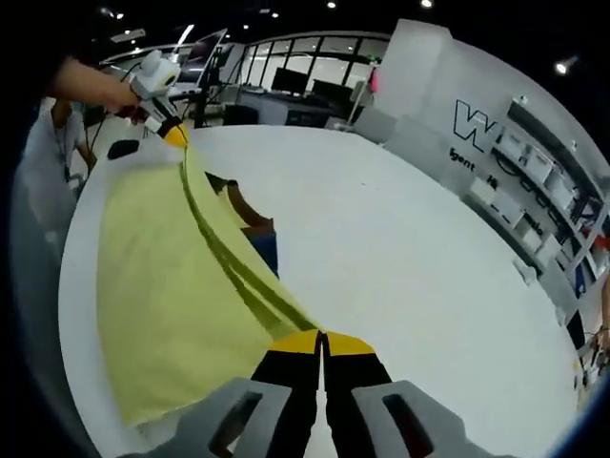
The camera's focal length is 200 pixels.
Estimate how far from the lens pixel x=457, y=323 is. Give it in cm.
about 21.3 centimetres
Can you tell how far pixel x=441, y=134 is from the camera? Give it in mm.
about 1872 millimetres
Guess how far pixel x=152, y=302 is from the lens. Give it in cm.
about 12.9 centimetres
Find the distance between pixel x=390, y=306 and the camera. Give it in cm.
about 21.1 centimetres
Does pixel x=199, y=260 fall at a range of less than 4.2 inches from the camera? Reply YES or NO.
NO
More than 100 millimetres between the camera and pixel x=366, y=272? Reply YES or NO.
YES
